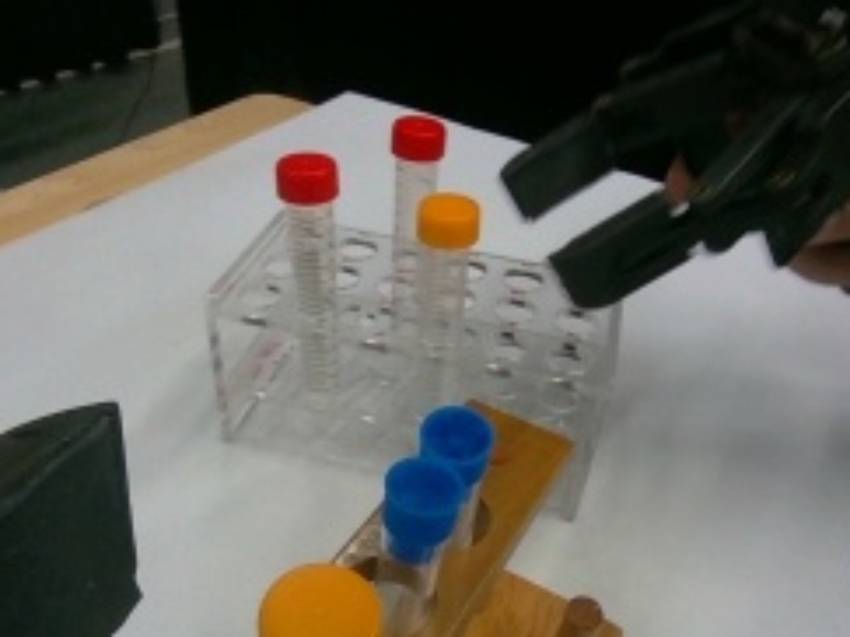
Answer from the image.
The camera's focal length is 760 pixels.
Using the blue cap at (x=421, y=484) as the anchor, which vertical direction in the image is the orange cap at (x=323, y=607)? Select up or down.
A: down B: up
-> A
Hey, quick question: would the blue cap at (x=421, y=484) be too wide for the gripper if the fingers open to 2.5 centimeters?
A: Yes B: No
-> B
